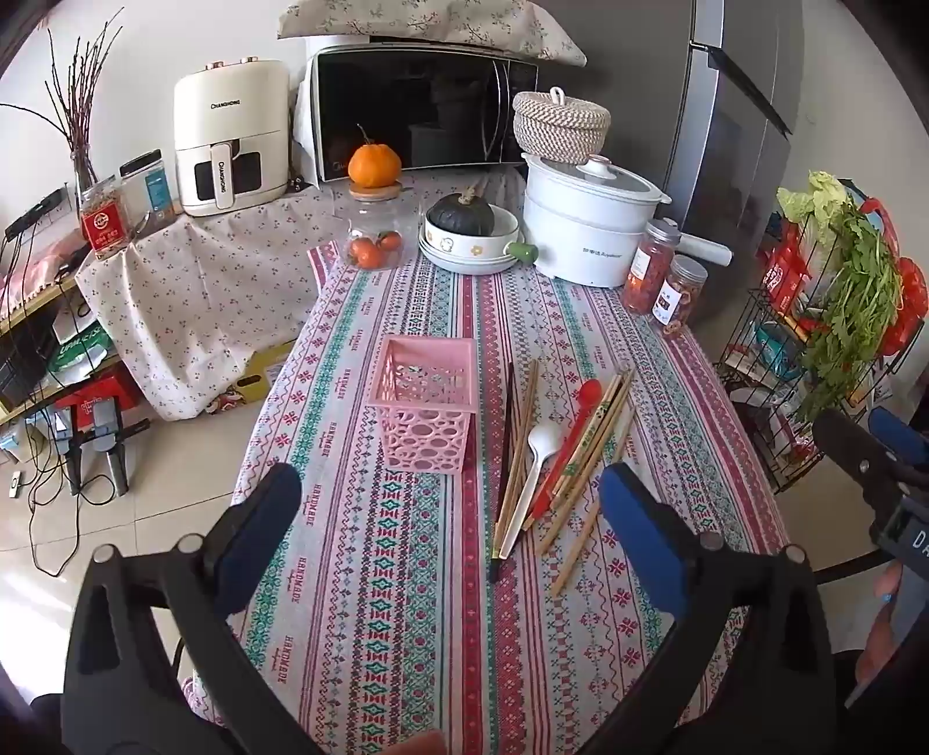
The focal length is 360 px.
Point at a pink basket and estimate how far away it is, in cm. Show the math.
Pixel: (424, 391)
Endpoints: (419, 471), (425, 337)
Span in pixels = sqrt((425 - 419)**2 + (471 - 337)**2) = 134 px
Physical span ~ 11.5 cm
Depth = focal length * physical span / span in pixels = 360 * 11.5 / 134 = 30.9 cm
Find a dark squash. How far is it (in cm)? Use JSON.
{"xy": [465, 213], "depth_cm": 49.2}
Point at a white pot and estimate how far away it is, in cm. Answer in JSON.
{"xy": [585, 216], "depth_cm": 44.7}
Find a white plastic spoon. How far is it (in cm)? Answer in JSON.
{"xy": [546, 434], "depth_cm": 32.5}
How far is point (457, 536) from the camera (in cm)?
26.6
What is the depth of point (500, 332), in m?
0.454
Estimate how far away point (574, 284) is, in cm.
54.6
